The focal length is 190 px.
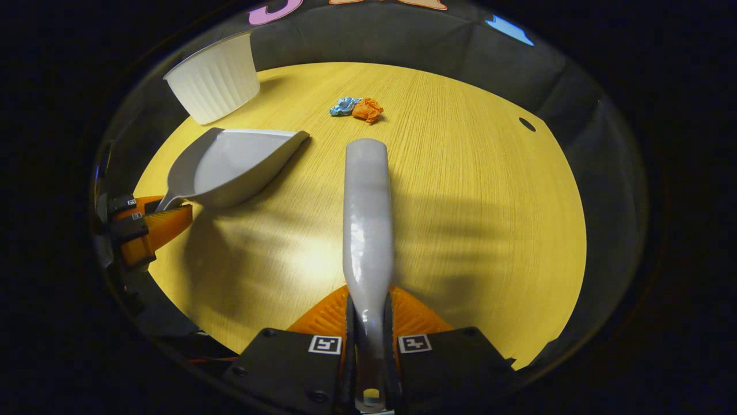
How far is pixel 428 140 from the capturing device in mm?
191

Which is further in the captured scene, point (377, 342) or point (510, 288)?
point (510, 288)

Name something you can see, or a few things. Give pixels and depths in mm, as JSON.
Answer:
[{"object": "desktop", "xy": [460, 190], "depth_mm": 173}, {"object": "broom", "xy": [367, 212], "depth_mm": 117}, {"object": "trash", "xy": [357, 108], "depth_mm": 185}]

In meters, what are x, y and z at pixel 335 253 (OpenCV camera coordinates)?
(-0.024, 0.026, 0.158)

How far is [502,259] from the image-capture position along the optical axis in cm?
15.2

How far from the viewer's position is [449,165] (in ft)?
0.597

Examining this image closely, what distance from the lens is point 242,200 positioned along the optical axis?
16.9 centimetres

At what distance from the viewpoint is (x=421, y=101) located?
215 millimetres

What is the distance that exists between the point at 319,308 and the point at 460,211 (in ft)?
0.508

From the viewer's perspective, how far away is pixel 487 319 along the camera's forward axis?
0.136m

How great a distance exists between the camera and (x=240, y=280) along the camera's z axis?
15.2cm

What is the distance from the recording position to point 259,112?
21.9cm

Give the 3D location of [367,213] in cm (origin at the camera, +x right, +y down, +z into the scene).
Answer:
(0.3, -0.9, 11.7)

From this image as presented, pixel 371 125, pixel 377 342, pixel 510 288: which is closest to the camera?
pixel 377 342

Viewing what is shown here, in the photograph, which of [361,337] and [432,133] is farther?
[432,133]

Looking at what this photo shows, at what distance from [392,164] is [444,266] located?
4.79 inches

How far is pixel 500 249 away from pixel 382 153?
0.510 feet

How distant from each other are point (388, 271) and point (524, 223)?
18.3cm
